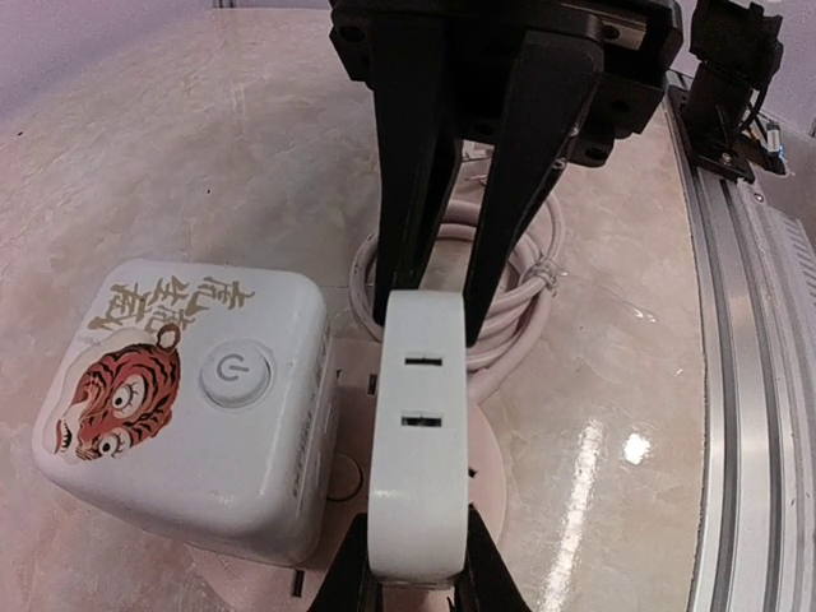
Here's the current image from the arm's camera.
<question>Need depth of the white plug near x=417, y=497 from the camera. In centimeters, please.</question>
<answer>roughly 6.9cm</answer>
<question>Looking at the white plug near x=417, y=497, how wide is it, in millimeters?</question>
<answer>roughly 16mm</answer>
